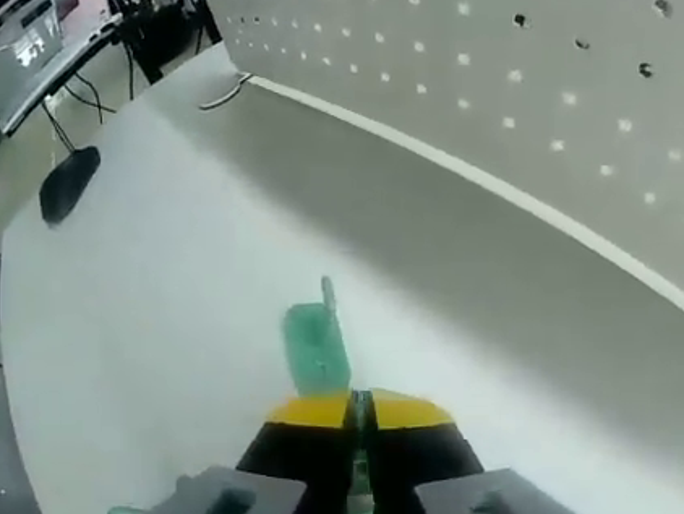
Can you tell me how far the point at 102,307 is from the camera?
194 millimetres

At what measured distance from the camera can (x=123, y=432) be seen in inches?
5.72

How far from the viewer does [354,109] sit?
0.221m

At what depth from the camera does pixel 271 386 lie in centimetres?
14.9

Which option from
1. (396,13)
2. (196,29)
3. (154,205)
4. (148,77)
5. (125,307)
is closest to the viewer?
(396,13)

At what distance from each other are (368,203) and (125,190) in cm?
22.1

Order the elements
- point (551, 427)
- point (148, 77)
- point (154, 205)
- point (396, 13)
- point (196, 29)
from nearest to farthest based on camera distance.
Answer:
1. point (551, 427)
2. point (396, 13)
3. point (154, 205)
4. point (148, 77)
5. point (196, 29)

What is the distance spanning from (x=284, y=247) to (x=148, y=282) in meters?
0.097

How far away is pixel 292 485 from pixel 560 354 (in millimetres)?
127

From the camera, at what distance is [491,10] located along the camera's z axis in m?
0.099

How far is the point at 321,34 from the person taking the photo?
18.2 cm

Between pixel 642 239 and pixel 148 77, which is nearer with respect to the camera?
pixel 642 239

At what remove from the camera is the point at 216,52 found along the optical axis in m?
0.392

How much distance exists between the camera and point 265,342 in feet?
0.529

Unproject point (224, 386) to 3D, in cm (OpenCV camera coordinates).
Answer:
(-5.7, 6.4, 15.3)

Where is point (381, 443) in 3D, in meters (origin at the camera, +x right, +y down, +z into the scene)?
(0.010, 0.048, 0.078)

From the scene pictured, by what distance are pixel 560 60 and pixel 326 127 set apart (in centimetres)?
17.3

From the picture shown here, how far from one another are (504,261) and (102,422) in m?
0.243

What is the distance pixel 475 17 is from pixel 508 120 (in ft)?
0.170

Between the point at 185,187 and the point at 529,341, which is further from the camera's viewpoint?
the point at 185,187

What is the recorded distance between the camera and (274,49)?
0.758 feet

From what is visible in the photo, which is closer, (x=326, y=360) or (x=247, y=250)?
(x=326, y=360)

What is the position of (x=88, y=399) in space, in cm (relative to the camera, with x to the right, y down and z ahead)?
(-16.0, 9.4, 15.9)
